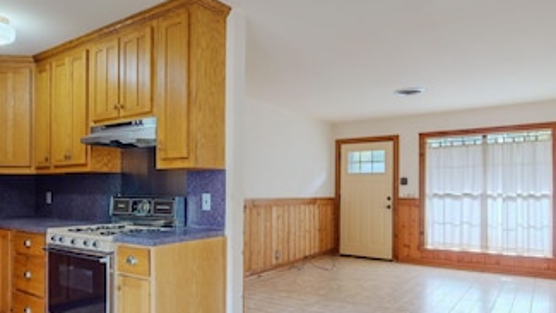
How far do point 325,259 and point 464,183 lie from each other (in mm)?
2332

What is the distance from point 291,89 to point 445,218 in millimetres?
3252

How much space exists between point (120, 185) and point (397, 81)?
10.3 ft

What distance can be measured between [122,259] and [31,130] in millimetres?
1999

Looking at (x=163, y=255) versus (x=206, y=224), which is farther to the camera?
(x=206, y=224)

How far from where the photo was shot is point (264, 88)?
5.15 metres

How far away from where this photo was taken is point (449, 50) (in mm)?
3987

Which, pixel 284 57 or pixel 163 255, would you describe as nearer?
pixel 163 255

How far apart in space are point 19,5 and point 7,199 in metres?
2.10

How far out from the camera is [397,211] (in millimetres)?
7010

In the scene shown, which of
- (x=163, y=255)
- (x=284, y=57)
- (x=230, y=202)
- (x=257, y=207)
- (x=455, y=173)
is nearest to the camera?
(x=163, y=255)

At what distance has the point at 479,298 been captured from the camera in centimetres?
481

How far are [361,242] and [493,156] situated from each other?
2.26 m

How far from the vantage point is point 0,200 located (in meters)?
3.80

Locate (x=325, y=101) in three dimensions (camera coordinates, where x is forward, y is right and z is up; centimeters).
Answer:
(595, 58, 71)

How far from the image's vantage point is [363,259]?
282 inches

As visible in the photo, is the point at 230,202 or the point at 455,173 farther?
the point at 455,173

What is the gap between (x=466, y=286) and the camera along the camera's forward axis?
5.38m

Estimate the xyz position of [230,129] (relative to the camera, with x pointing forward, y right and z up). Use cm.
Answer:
(283, -34, 17)

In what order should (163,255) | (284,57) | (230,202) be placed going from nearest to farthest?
(163,255) → (230,202) → (284,57)

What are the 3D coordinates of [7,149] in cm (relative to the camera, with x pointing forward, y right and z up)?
(352, -244, 6)

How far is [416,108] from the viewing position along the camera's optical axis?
655cm

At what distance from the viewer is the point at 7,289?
3147 mm
